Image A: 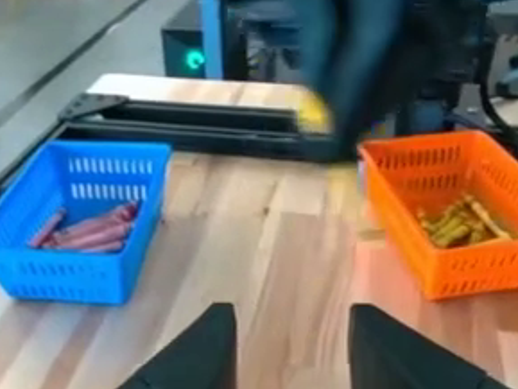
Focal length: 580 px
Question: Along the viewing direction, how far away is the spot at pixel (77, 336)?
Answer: 0.389m

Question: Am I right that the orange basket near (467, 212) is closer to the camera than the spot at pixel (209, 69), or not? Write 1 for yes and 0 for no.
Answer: 1

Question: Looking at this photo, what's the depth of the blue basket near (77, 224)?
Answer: 0.483m

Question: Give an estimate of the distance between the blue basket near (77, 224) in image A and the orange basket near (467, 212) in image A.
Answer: 0.327m

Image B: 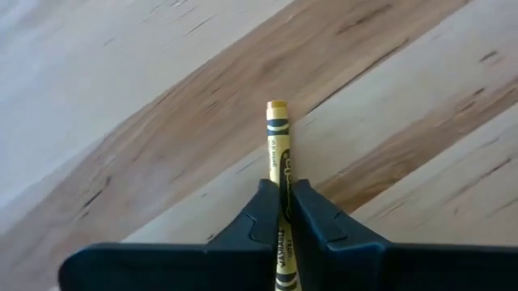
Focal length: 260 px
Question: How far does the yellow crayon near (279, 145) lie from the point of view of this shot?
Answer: 0.094m

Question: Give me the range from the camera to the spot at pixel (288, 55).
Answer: 0.098m

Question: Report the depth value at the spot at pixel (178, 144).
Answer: 0.102m

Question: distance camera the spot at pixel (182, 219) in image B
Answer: 0.101m

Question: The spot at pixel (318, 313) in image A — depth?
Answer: 0.405m

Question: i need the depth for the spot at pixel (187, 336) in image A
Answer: 0.086m

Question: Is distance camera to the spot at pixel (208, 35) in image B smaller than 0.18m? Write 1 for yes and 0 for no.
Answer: 1

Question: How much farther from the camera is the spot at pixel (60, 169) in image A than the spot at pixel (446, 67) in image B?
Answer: 0.412m

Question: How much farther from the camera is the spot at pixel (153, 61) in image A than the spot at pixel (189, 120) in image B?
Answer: 3.105m

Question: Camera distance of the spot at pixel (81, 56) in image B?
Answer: 0.107m

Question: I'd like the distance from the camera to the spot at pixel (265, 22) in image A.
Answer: 0.306m

